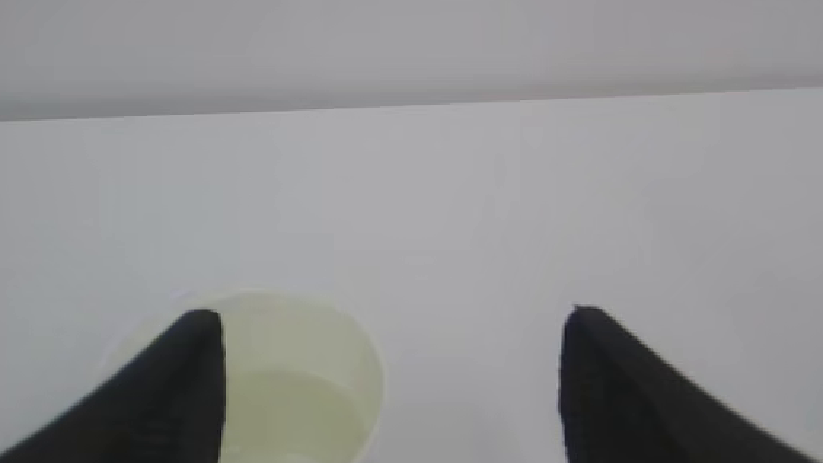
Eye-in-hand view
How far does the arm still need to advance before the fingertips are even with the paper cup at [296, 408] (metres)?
0.082 m
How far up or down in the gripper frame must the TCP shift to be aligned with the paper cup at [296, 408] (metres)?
down 0.076 m
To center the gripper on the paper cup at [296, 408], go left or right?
left
